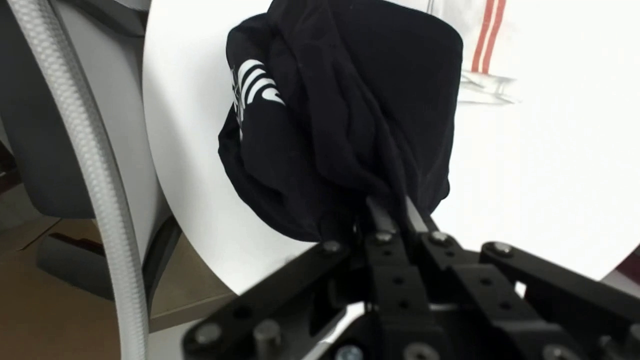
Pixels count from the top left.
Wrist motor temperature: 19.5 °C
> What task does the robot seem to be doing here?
It seems to be picking up or handling a piece of fabric on a table.
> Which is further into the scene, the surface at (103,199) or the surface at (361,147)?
the surface at (103,199)
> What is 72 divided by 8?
It's 9.
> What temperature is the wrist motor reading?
The wrist motor is reading 19.5 °C.
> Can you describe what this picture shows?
A gripper is at a bunched-up black cloth with white markings on a round white table, with a white item with red stripes behind it and a grey chair to the left.
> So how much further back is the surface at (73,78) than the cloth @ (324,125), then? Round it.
7 centimeters
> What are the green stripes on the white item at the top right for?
The stripes on that white item are red or orange rather than green, and the photo doesn't show what they're for.
